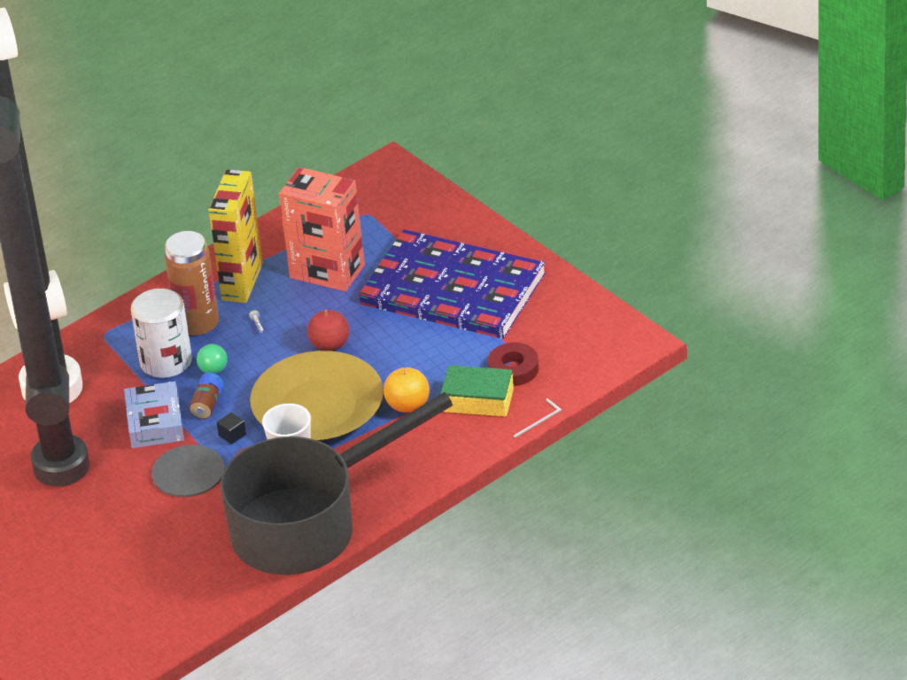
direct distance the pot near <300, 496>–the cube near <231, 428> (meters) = 0.15
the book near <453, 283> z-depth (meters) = 5.16
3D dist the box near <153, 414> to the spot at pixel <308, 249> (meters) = 0.37
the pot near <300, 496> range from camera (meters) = 4.87
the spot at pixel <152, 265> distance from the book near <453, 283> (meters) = 1.27
